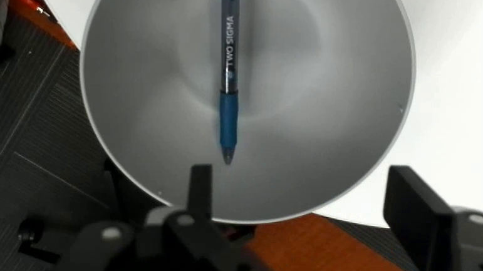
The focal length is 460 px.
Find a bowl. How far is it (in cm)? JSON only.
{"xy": [364, 68], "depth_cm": 26.2}
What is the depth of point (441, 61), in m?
0.300
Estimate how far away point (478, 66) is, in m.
0.300
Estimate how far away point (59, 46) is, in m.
1.112
